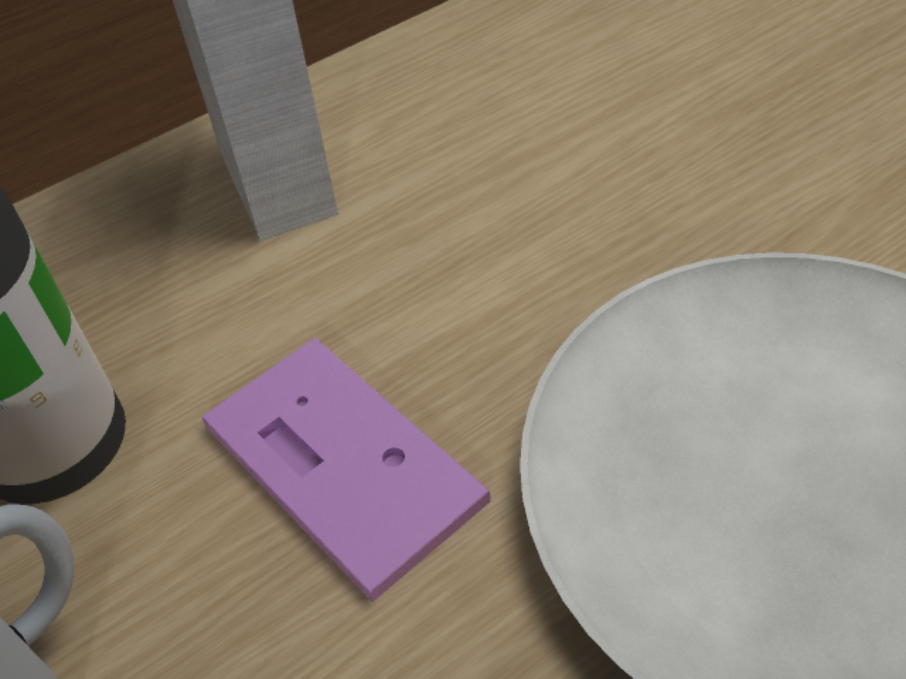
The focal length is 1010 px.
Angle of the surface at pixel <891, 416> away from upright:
90°
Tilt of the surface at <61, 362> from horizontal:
90°
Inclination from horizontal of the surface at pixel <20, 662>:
90°
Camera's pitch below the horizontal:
50°
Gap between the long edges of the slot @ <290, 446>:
1 centimeter
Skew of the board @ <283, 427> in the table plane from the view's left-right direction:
47°
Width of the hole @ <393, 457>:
1 centimeter
